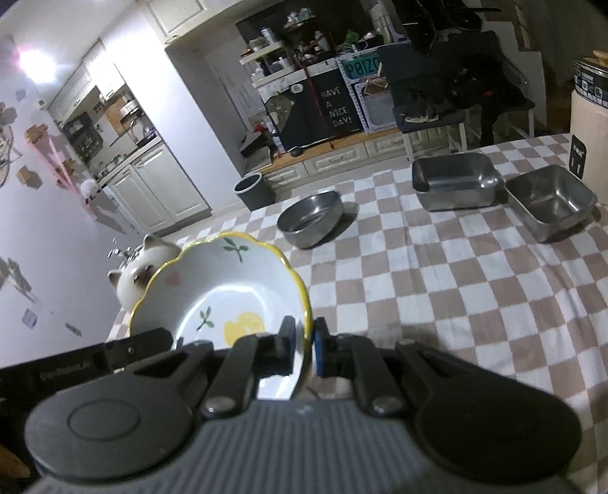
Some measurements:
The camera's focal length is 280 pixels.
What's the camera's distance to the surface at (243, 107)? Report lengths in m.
From the viewpoint of this photo, the surface at (243, 107) is 2.16 m away.
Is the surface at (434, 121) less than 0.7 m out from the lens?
No.
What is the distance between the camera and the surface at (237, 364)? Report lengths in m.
The surface at (237, 364) is at a depth of 0.07 m.
